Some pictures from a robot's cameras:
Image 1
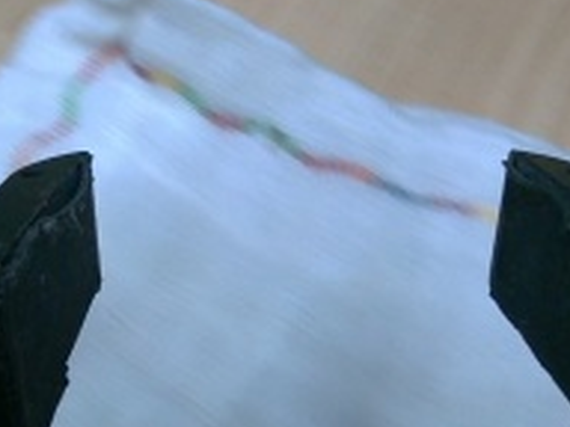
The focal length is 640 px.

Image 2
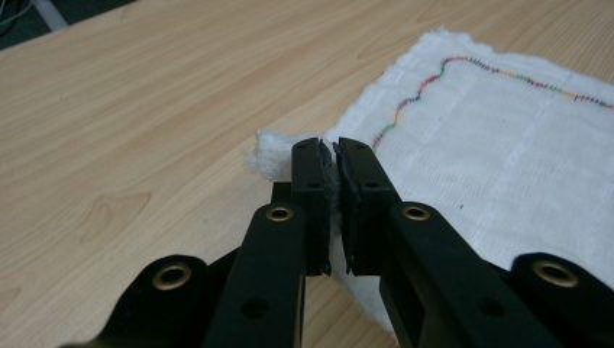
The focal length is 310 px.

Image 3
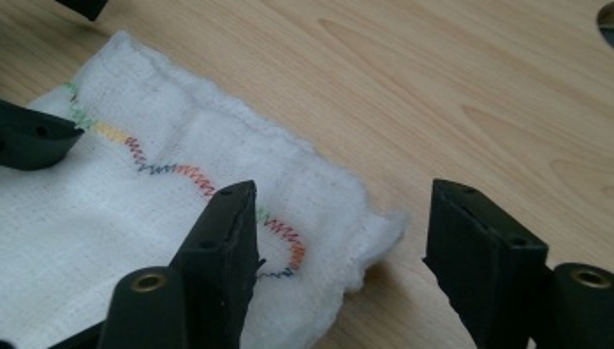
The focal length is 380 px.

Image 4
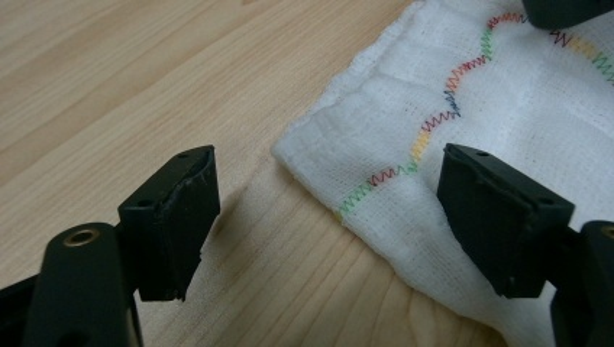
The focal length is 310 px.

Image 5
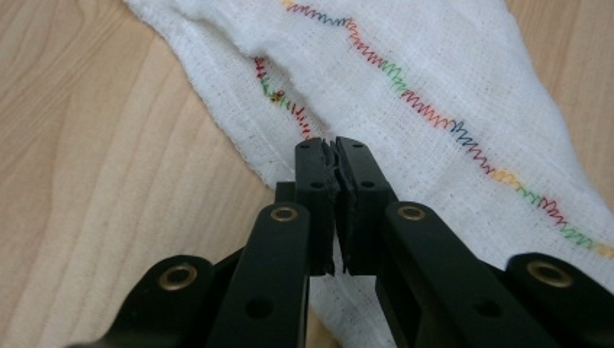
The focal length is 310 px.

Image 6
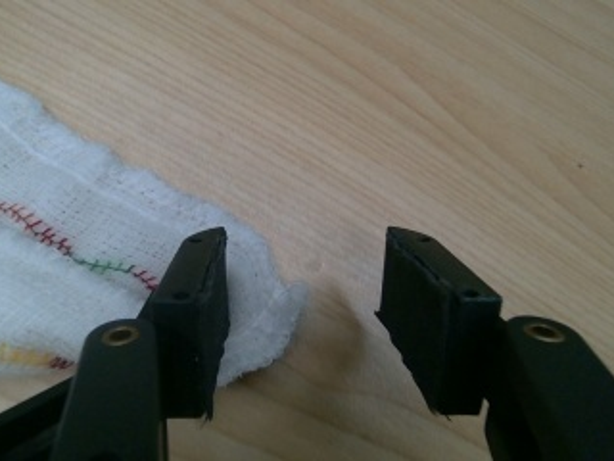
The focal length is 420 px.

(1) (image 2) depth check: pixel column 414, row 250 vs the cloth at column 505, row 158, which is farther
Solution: the cloth at column 505, row 158
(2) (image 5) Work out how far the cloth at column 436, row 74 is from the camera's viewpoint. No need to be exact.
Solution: approximately 127 mm
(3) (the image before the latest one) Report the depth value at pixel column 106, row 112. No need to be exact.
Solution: approximately 120 mm
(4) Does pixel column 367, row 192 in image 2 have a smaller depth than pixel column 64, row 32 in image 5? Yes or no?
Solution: yes
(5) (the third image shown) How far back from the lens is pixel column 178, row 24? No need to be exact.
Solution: approximately 174 mm
